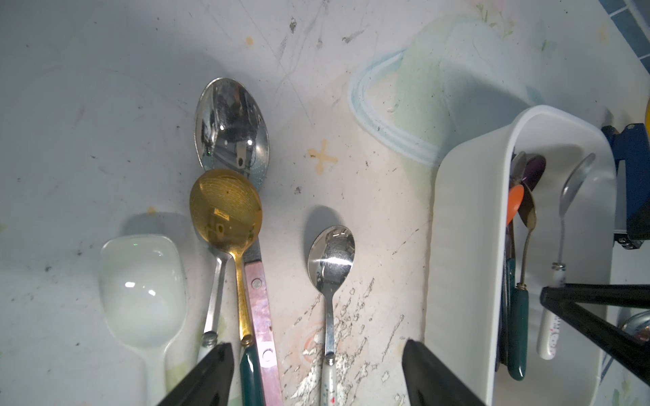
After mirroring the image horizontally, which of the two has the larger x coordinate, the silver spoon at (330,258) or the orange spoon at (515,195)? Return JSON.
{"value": "the silver spoon"}
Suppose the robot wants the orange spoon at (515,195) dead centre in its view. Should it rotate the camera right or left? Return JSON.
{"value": "right"}
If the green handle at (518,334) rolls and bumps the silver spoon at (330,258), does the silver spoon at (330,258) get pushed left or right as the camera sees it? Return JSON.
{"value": "left"}
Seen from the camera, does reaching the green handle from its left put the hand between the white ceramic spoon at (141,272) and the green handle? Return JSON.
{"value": "yes"}
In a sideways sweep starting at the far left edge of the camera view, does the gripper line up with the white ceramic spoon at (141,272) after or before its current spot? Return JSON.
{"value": "before"}
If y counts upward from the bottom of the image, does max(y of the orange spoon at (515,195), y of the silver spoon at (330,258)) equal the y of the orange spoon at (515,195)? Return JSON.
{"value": "yes"}
